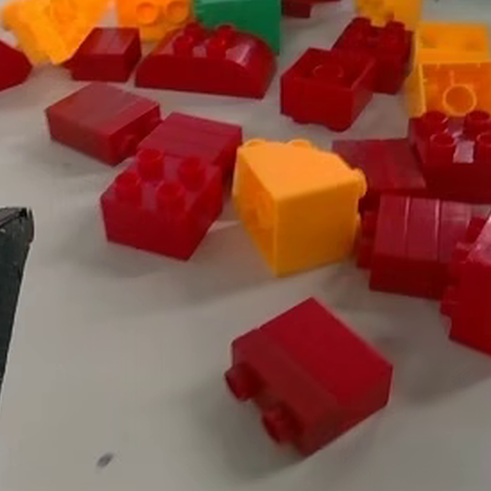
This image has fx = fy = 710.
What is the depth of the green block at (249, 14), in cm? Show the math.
Physical span: about 4.1 cm
Endpoints: (194, 14), (282, 14)
Span in pixels = 282 - 194 = 88 px
Depth = focal length * physical span / span in pixels = 710 * 4.1 / 88 = 33.1 cm
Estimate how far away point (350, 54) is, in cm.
29.4
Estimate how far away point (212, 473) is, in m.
0.16
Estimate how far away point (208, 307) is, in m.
0.20
